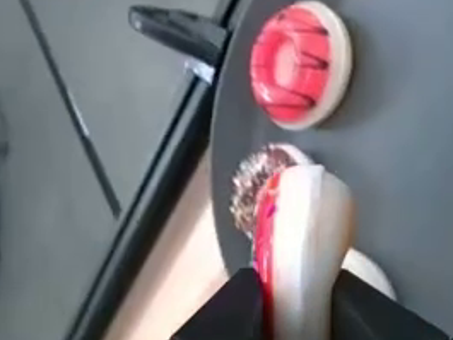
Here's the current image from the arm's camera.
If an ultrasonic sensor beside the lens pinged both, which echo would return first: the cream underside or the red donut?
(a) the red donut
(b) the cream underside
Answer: (b)
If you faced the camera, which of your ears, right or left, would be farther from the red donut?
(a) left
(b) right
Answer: (b)
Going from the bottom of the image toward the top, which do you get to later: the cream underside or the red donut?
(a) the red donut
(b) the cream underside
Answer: (a)
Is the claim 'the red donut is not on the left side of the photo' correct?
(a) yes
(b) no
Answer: (a)
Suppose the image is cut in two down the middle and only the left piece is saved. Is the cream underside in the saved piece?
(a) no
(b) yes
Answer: (a)
